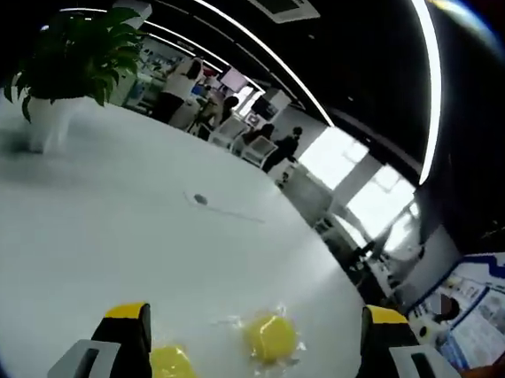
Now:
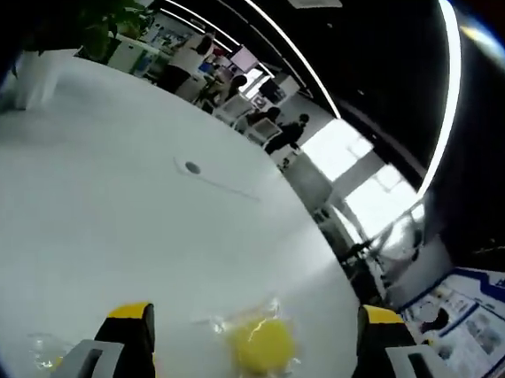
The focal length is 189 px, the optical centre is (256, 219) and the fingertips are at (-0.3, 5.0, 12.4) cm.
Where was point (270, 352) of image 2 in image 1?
[278, 343]
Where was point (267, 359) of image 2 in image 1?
[276, 349]
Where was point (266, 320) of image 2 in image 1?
[273, 317]
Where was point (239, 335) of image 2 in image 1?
[253, 330]
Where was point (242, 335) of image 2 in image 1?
[255, 329]
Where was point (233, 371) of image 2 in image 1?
[249, 360]
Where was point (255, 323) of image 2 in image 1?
[265, 320]
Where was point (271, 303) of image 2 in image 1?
[277, 305]
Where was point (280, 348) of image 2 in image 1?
[286, 338]
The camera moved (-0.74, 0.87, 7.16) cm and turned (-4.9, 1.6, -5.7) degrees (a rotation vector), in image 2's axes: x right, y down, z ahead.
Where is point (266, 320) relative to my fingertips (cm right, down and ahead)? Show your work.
In image 1: (273, 317)
Lens distortion: too large to triangulate
Depth ≈ 21.4 cm
Right of the camera ≈ 1.2 cm
Down from the camera ≈ 12.8 cm
Offset = (right, down, depth) − fingertips = (1.2, 12.8, 21.4) − (-0.3, 5.0, 12.4) = (1.5, 7.8, 9.0) cm
Would closing now pinch that exact spot? no
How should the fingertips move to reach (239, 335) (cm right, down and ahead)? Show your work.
In image 1: (253, 330)
Lens distortion: significant, but it mostly cancels in the depth
Without the rotation = (253, 330) rotated by (4.9, -1.6, 5.7) degrees = (238, 308)
Disparity in y = 308 − 335 = -27 px
Pixels from centre = 308 − 219 = 89 px
Depth = (focal length × move down − pixels from centre × move ahead) ÷ disparity = (189 × 0.87 − 89 × 7.16) ÷ (-27) = (164.43 − 637.24) ÷ (-27) = -472.81 ÷ (-27) = 17.5 cm
Right of the camera ≈ -1.9 cm
Down from the camera ≈ 12.5 cm
Offset = (right, down, depth) − fingertips = (-1.9, 12.5, 17.5) − (-0.3, 5.0, 12.4) = (-1.6, 7.5, 5.1) cm
Would closing now pinch that exact spot? no
